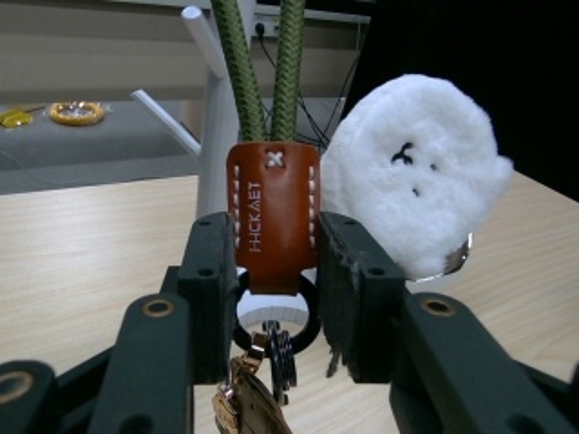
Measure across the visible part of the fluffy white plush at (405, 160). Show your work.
Real span ~ 13.0 cm
Edge pixels: (347, 114), (481, 221)
Span in the image = sqrt((481 - 347)**2 + (221 - 114)**2) = 171 px
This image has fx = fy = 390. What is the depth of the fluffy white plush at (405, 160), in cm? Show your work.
Depth = focal length * real span / span in the image = 390 * 13.0 / 171 = 29.6 cm
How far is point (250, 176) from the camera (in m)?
0.084
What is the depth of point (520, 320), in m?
0.351
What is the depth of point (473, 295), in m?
0.371
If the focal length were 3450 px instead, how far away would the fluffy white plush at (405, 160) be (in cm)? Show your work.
Depth = focal length * real span / span in the image = 3450 * 13.0 / 171 = 262.3 cm
